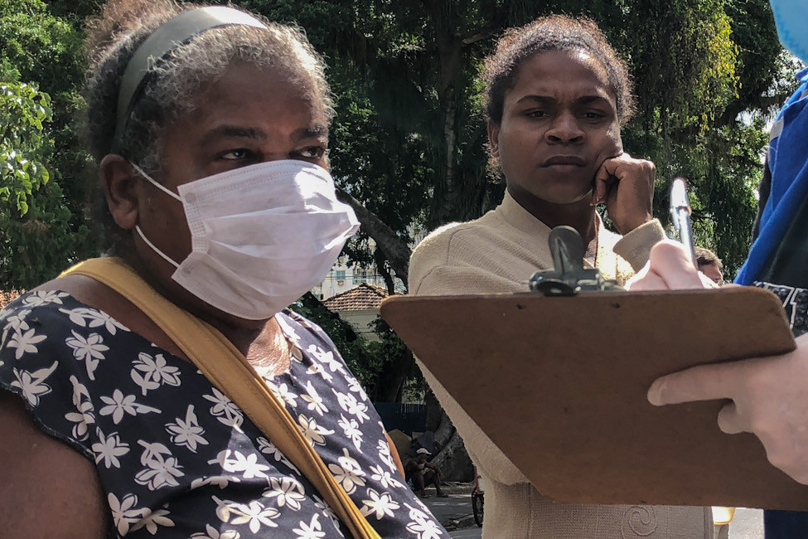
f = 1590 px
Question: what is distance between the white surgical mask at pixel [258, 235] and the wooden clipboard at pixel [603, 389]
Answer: 14.6 inches

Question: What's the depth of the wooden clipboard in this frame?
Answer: 32.0 inches

